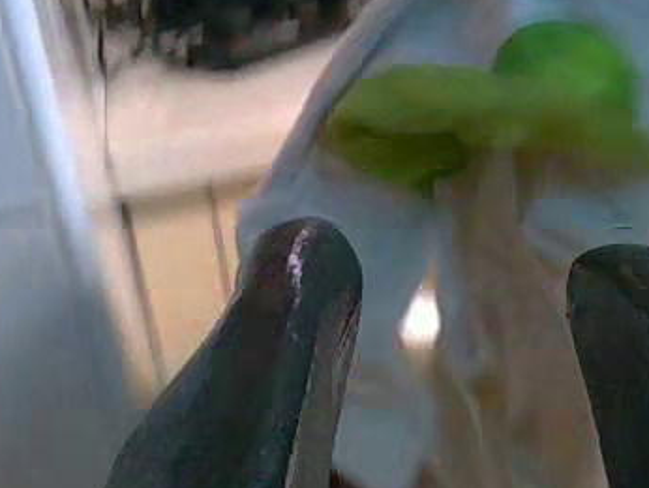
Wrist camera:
Quick one: the spot at pixel 445,44 nearer the lens than the spot at pixel 2,136?
[A] Yes [B] No
A

Quick one: the spot at pixel 475,201 nearer the lens than the spot at pixel 578,348?
[A] Yes [B] No
B

Quick one: the spot at pixel 484,152 nearer the lens than the spot at pixel 272,271?
[A] No [B] Yes
A

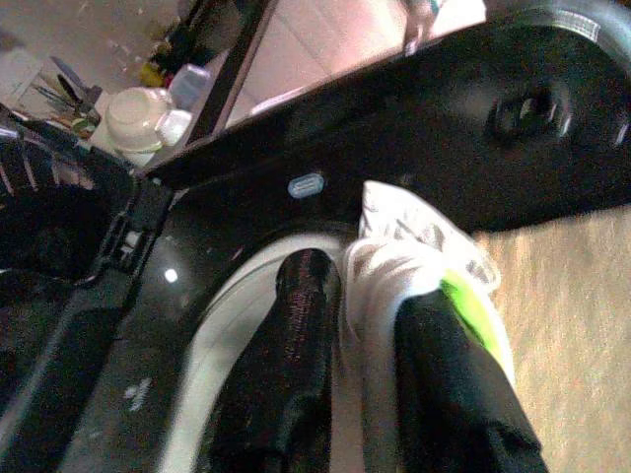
Quick one: the spot at pixel 361,316 nearer the lens than the spot at pixel 314,174?
[A] Yes [B] No
A

Quick one: the spot at pixel 183,91 nearer the lens than the spot at pixel 589,111?
[A] No [B] Yes
A

Quick one: the spot at pixel 399,308 nearer the lens than the spot at pixel 497,60?
[A] Yes [B] No
A

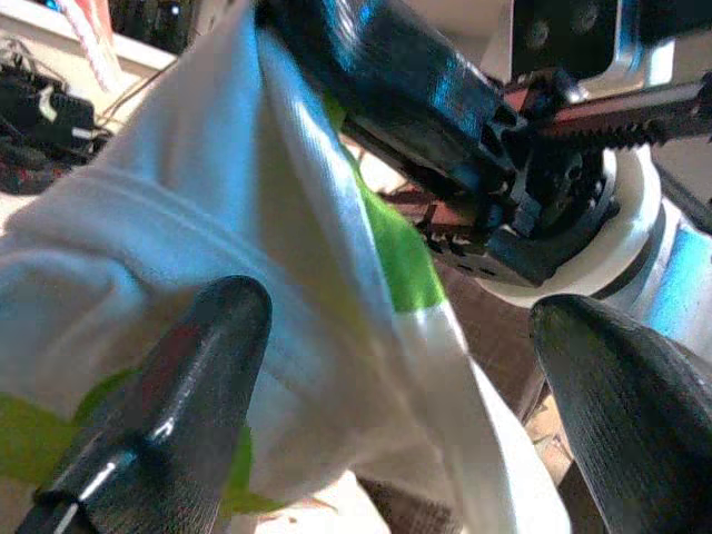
Quick one: the spot at pixel 245,105 nearer the lens than the spot at pixel 682,308?
[A] No [B] Yes
B

Quick one: the spot at pixel 497,481 nearer the lens than the spot at pixel 597,387?
[A] Yes [B] No
B

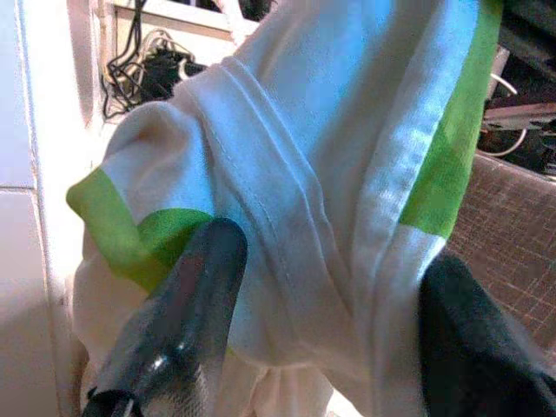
Quick one: the spot at pixel 270,173 nearer the lens than the spot at pixel 421,207?
[A] No [B] Yes
A

Quick one: the spot at pixel 66,357 nearer the lens than the spot at pixel 215,155?
[A] No [B] Yes
A

